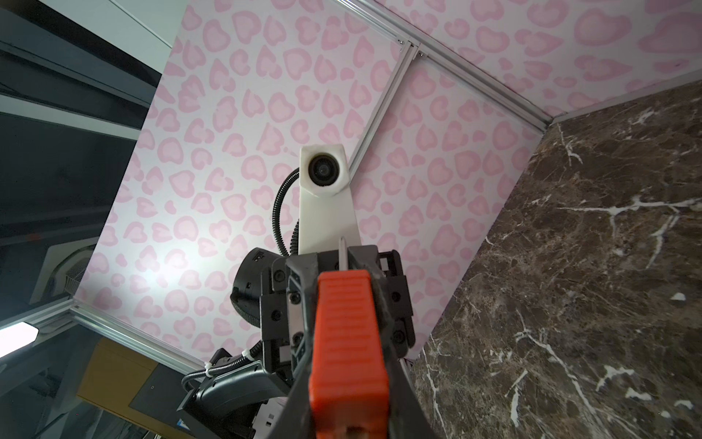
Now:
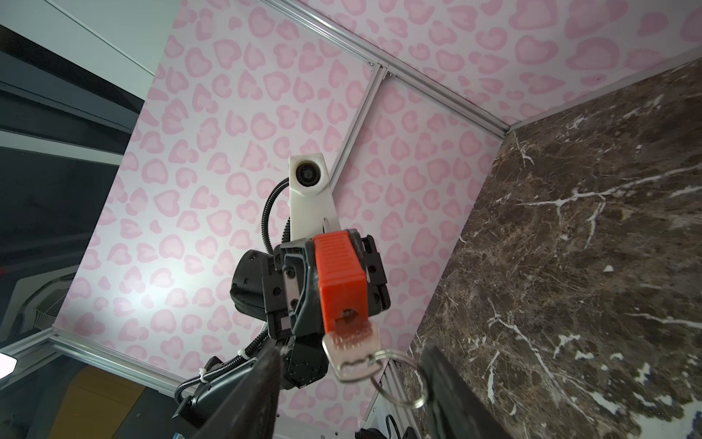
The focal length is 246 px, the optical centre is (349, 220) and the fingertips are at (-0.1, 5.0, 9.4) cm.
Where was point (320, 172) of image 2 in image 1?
[339, 168]
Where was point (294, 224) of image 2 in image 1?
[304, 230]
